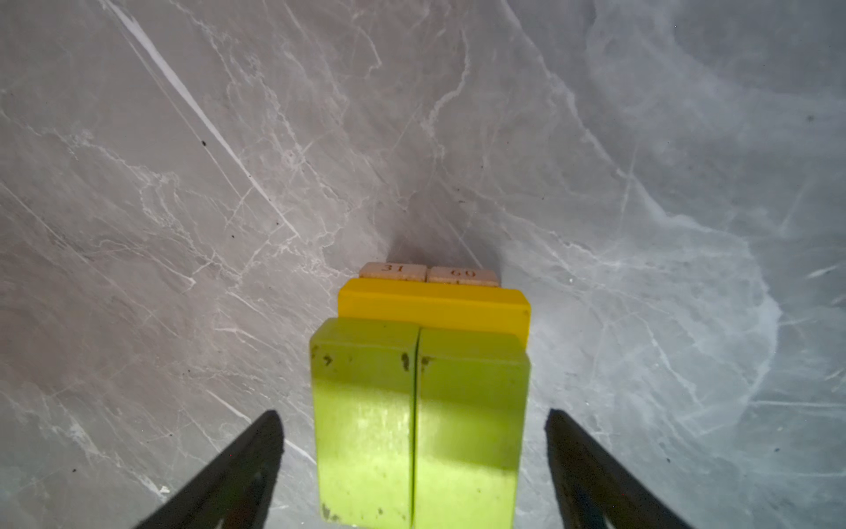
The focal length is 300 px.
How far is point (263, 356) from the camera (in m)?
0.174
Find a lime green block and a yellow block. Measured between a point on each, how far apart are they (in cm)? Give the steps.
Lime green block: at (474, 368), depth ≈ 7.9 cm
Yellow block: at (462, 307), depth ≈ 9.2 cm
Offset across the image ≈ 1.3 cm
Depth offset = 9.2 − 7.9 = 1.3 cm
Distance = √(offset across the image² + depth offset²) = √(1.3² + 1.3²) = 1.8 cm
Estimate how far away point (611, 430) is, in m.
0.159
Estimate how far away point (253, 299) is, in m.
0.167
